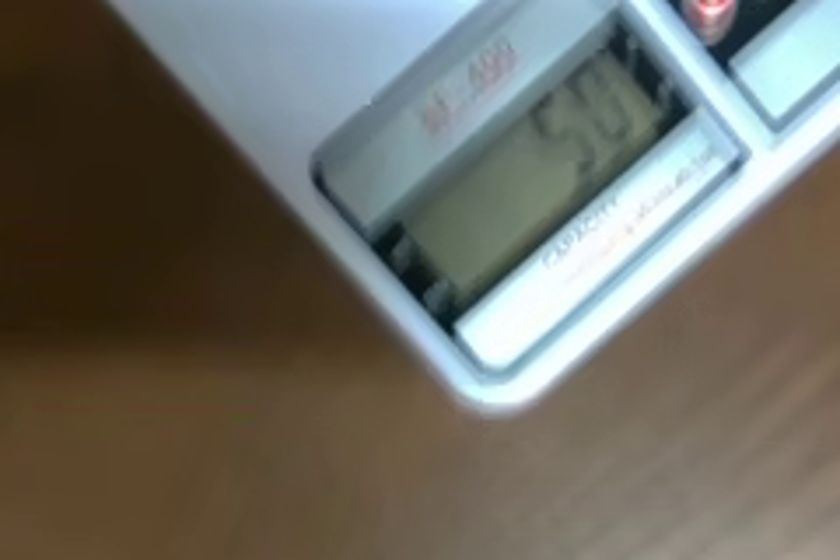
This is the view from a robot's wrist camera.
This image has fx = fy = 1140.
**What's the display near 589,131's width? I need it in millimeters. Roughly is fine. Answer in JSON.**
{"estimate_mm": 19}

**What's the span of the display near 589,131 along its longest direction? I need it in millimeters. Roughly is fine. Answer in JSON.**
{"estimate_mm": 53}

